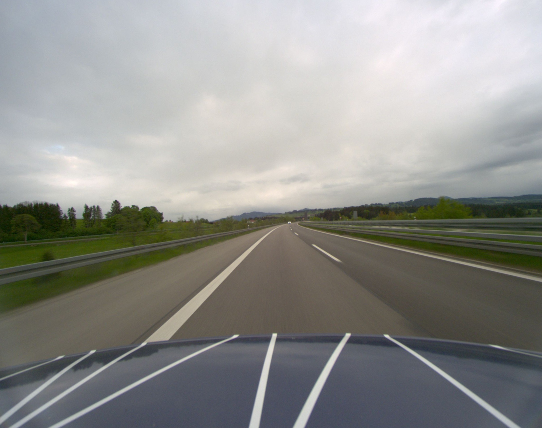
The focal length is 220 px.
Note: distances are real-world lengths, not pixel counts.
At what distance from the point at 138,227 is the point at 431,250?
101 ft

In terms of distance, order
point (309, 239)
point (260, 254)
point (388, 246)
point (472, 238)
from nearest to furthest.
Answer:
1. point (472, 238)
2. point (260, 254)
3. point (388, 246)
4. point (309, 239)

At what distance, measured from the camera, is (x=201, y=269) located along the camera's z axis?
316 inches

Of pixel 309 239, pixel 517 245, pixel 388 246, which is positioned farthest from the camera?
pixel 309 239

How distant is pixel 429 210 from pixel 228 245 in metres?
47.8

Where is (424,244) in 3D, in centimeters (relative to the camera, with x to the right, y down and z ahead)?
(710, 141, 986)

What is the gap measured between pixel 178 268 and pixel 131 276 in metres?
1.54

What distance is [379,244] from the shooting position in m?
13.2

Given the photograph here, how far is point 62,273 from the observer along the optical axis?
5.49m

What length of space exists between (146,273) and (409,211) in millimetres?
62341

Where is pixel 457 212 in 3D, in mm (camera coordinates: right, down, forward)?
(35953, -251, 41312)

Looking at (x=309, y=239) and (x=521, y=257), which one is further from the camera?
(x=309, y=239)

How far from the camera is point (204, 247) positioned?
50.4 feet

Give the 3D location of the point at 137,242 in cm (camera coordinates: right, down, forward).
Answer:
(-1652, 350, 2697)

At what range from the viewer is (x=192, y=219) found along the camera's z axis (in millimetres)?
29452

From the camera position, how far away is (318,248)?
12.4m

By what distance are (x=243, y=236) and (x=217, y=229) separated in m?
16.2

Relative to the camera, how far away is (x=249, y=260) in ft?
31.2

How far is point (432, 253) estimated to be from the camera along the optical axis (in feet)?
29.6

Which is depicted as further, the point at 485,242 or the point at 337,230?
the point at 337,230

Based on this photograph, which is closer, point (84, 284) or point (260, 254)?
point (84, 284)

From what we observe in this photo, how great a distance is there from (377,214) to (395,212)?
449 inches

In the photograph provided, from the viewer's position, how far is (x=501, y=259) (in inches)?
251
